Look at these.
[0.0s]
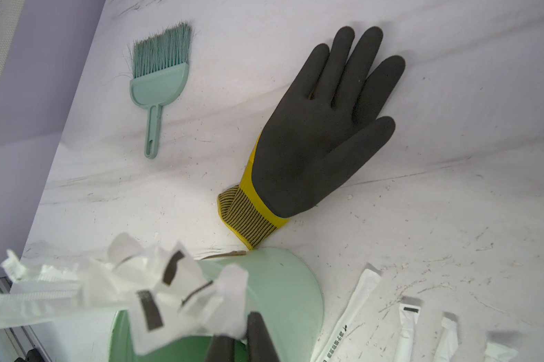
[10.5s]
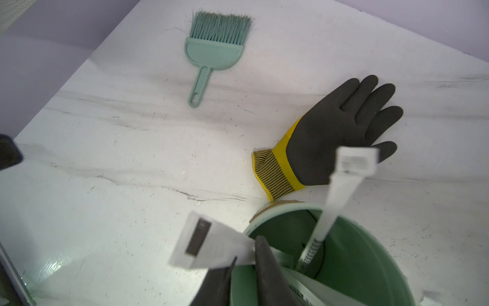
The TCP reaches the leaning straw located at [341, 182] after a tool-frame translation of 4.6 centimeters right, 3.9 centimeters up and 0.3 centimeters forward.
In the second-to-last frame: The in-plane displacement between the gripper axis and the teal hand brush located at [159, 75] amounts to 12.8 centimeters left and 8.2 centimeters up.
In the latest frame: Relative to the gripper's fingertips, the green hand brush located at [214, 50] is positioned 5.5 centimeters left, 9.9 centimeters up and 31.3 centimeters forward.
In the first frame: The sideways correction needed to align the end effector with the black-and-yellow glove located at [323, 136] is 8.3 centimeters right.
